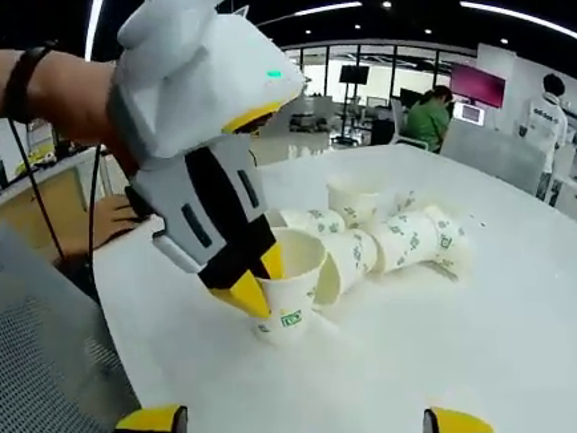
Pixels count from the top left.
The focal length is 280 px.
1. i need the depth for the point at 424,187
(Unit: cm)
The point at 424,187 appears at a camera distance of 63.3 cm.
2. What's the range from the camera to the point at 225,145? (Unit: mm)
From where the picture was taken, the point at 225,145 is about 169 mm away.
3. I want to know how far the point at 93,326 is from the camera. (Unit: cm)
The point at 93,326 has a depth from the camera of 25.7 cm.
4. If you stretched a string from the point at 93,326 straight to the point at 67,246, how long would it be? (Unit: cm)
Measured point to point, the point at 93,326 and the point at 67,246 are 17.5 cm apart.
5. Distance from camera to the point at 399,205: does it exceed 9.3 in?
yep
